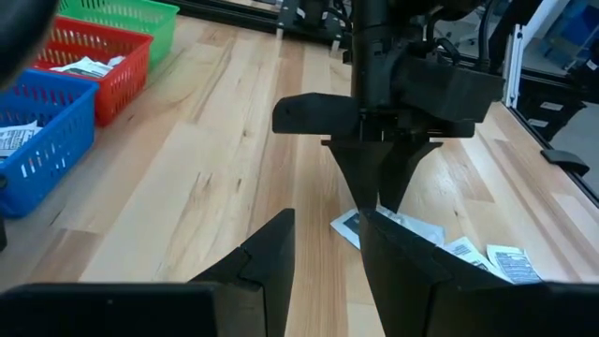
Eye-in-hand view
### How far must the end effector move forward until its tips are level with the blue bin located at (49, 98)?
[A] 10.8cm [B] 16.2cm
[B] 16.2cm

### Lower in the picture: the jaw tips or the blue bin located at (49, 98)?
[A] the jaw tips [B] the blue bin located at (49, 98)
[A] the jaw tips

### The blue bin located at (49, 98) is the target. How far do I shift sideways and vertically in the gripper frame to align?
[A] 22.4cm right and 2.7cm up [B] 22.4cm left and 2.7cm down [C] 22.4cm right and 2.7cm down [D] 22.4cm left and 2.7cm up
[D] 22.4cm left and 2.7cm up

